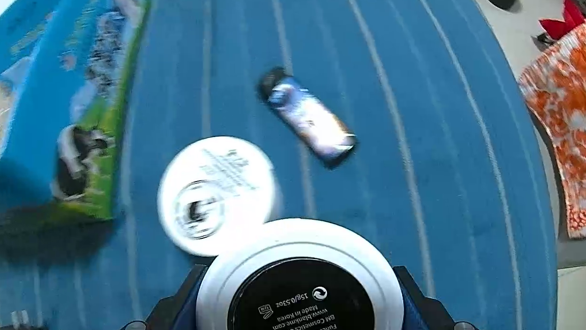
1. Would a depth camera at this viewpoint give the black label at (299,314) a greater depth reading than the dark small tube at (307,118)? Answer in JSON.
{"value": "no"}
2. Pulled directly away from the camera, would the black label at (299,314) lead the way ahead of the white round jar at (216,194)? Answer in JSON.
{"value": "no"}
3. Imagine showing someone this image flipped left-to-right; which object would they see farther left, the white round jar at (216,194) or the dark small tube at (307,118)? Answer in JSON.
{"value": "the dark small tube"}
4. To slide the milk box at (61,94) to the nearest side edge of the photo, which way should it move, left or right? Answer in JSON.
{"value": "left"}
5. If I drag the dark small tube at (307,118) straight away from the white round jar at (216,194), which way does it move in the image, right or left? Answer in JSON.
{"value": "right"}
